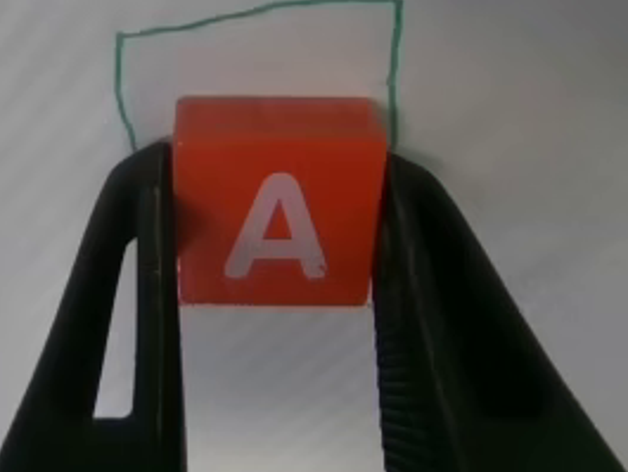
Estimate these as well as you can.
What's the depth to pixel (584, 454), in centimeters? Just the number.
7.9
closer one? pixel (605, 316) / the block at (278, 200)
block at (278, 200)
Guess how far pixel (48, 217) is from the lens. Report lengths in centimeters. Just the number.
12.3
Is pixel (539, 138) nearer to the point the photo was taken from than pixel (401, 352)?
Nope.
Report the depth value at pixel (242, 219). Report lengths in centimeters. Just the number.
10.9
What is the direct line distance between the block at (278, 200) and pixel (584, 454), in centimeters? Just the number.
5.0
